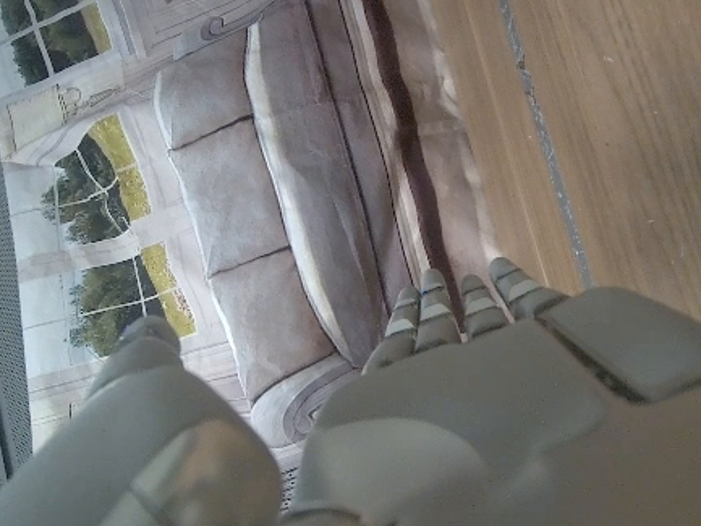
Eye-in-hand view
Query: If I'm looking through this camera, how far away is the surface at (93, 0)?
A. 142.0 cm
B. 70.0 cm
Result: B
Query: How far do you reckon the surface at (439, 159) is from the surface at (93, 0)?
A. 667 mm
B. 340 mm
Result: A
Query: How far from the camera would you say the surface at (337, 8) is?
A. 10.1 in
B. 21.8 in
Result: B
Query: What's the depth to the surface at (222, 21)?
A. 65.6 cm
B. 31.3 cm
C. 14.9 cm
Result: A
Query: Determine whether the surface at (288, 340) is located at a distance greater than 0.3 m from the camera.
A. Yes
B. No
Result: A
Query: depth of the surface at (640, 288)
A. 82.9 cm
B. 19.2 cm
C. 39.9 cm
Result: B
